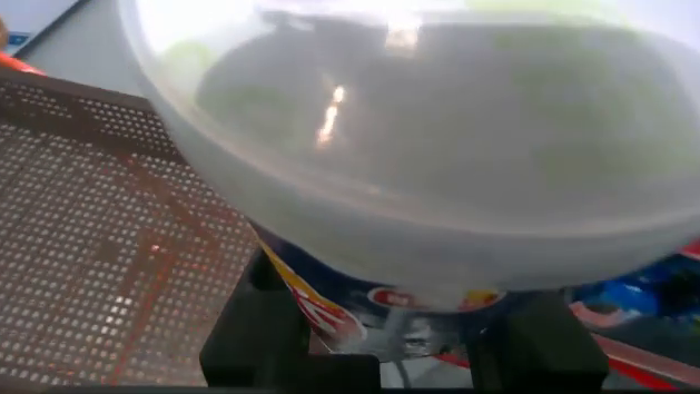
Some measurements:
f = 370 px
- Give the depth of point (163, 254) relative to the camera. A rough figure will do.
- Roughly 44 centimeters from the viewpoint.
- is point (112, 159) further away than 30 centimeters from cam
Reply YES or NO.
- YES
- Tell me if point (86, 269) is beyond 30 centimeters from the camera. Reply YES or NO.
- YES
- Tell me the distance from the viewpoint to point (117, 374). A rough figure will do.
- Looks like 38 centimeters.
- Could you estimate how far point (110, 144) is from the camera? A rough figure will do.
- It's 48 centimeters away.
